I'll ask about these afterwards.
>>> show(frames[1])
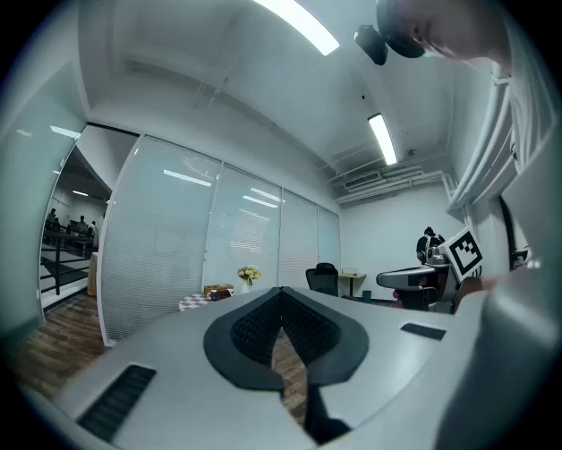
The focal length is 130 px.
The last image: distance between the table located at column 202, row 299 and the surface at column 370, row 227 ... 3.79 m
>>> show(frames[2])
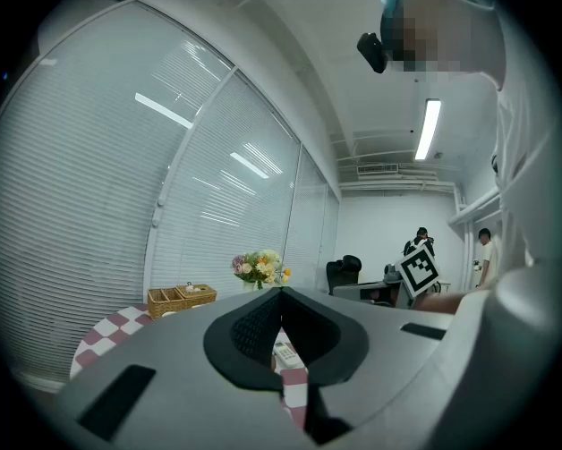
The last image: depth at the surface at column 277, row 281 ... 0.55 m
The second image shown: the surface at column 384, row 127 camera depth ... 1.81 m
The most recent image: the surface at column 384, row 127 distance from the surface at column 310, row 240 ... 2.52 m
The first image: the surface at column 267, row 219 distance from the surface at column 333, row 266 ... 1.19 m
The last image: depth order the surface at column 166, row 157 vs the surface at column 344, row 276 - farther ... the surface at column 344, row 276
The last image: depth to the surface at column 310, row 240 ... 1.86 m
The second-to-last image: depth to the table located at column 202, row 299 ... 1.07 m
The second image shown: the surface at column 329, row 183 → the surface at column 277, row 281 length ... 2.38 m
